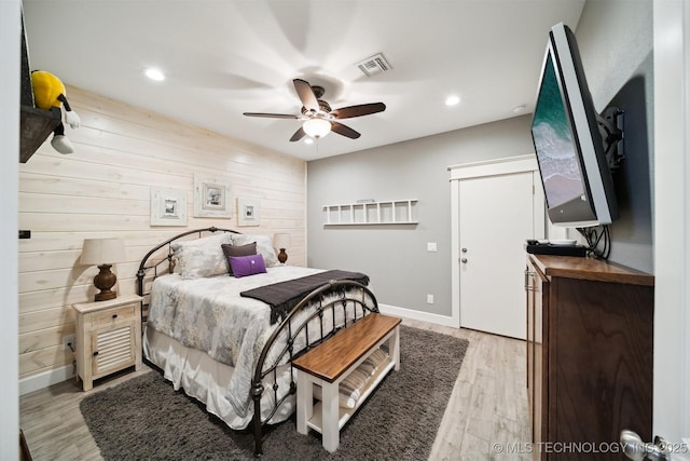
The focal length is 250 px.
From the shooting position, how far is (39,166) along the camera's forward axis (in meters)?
2.12

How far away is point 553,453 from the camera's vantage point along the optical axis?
85 cm

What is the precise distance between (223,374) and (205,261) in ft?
4.31

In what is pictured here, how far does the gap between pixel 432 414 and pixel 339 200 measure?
10.8 ft

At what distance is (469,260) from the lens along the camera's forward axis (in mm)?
3256

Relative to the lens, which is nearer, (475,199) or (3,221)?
(3,221)

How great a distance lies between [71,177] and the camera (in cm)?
228

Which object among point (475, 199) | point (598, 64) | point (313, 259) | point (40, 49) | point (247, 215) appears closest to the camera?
point (598, 64)

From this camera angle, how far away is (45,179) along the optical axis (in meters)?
2.15

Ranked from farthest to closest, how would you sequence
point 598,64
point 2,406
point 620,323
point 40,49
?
1. point 40,49
2. point 598,64
3. point 620,323
4. point 2,406

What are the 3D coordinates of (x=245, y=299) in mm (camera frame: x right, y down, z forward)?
(-751, 519, 1891)

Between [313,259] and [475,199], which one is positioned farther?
[313,259]

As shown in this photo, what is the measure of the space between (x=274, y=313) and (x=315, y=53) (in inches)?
75.2

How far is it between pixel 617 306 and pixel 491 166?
107 inches

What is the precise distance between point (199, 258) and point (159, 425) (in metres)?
1.46

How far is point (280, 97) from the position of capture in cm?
252

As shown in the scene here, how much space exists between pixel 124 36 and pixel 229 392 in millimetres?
2483

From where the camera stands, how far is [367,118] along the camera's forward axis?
300cm

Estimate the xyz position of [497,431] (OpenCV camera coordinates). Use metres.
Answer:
(1.00, 1.31, 1.65)

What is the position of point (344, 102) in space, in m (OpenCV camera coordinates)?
(-0.01, -1.33, 2.61)

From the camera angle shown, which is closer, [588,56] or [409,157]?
[588,56]

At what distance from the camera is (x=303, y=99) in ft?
6.48

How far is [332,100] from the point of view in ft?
8.49
